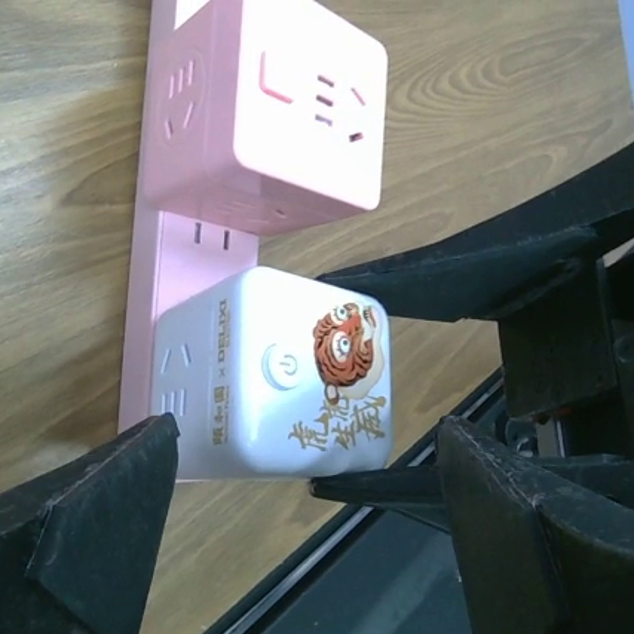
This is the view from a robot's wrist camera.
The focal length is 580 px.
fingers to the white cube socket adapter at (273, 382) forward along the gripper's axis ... 0.01 m
